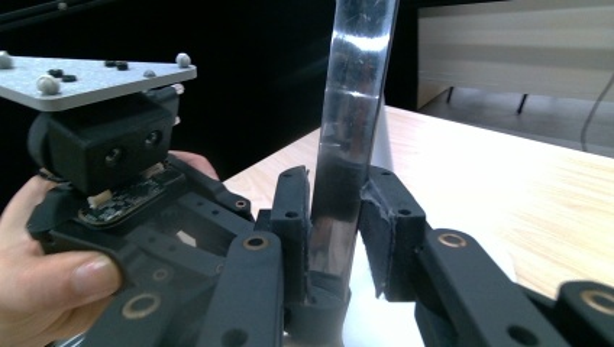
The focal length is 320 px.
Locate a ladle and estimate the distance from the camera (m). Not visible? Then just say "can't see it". can't see it
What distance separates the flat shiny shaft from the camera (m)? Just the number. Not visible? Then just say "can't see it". 0.092
